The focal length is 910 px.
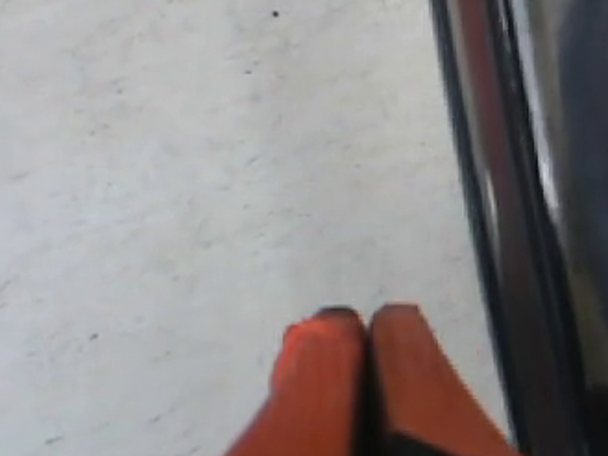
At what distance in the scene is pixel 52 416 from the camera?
0.209m

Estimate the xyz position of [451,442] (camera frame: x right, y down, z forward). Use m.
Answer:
(0.014, 0.019, 0.085)

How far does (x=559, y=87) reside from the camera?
0.199m

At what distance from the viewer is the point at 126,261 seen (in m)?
0.206

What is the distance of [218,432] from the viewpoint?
0.690ft

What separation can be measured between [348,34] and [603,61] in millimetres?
57

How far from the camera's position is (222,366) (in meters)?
0.209

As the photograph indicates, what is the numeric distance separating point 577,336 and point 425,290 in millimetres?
35

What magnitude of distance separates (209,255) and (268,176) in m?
0.022

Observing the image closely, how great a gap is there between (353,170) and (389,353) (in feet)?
0.352

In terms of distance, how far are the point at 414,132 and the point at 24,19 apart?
9.0 centimetres

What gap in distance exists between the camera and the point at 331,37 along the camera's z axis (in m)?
0.203

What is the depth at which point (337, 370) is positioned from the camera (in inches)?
3.89

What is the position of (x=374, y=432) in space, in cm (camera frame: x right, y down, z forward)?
(0.8, 2.2, 10.2)

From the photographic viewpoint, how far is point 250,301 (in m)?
0.208

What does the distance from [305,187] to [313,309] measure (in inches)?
1.09

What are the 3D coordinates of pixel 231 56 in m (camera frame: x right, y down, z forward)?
(-0.016, -0.039, 0.203)

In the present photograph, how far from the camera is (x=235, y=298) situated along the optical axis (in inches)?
8.18
